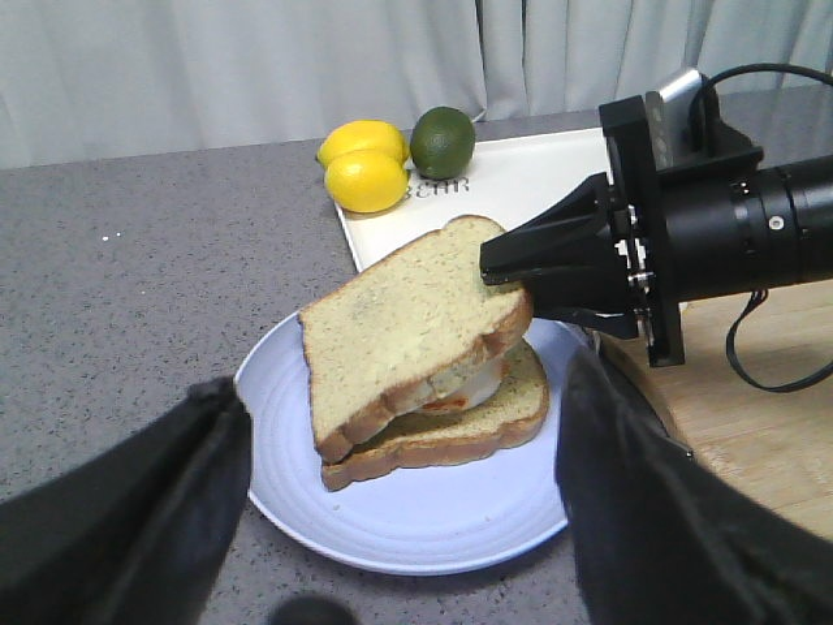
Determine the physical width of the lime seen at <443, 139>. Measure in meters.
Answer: 0.064 meters
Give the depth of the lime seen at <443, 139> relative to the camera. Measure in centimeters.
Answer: 62.2 centimeters
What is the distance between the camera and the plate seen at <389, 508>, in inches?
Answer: 13.4 inches
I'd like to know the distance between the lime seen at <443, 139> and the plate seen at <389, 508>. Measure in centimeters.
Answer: 38.5 centimeters
